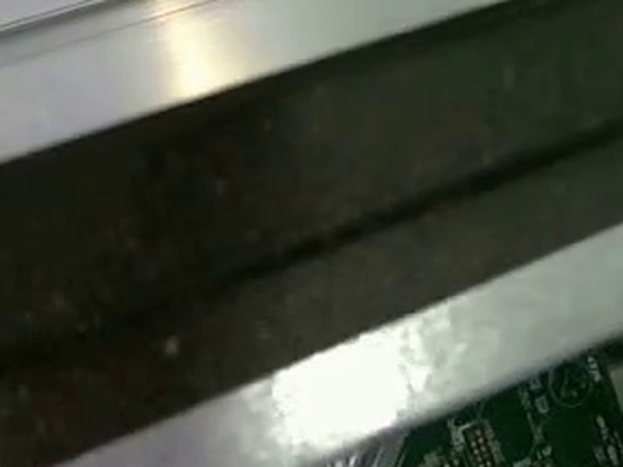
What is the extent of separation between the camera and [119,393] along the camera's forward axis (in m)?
0.038

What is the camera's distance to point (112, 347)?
0.038m

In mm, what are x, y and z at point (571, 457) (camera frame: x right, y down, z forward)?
(63, 56, 224)

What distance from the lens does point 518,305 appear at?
47 mm

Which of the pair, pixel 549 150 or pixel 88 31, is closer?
pixel 549 150

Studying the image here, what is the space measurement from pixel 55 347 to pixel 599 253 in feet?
0.095

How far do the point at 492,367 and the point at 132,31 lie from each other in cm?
18.4

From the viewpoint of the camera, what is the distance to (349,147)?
0.137 ft

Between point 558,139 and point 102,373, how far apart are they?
2.6 centimetres

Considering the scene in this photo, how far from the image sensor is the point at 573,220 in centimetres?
4.8

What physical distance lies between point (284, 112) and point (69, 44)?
0.180 metres

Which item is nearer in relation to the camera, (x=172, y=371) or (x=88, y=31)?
(x=172, y=371)

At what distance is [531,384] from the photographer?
0.222 metres

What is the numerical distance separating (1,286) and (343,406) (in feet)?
0.057

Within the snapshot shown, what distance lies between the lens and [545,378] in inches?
8.81

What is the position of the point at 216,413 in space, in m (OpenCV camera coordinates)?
(-0.004, 0.008, 0.040)

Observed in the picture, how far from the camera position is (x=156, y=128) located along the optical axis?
3.8 cm

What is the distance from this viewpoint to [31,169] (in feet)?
0.118

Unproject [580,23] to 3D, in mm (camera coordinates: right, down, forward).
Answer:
(13, -11, 47)

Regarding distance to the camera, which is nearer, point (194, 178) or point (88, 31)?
point (194, 178)
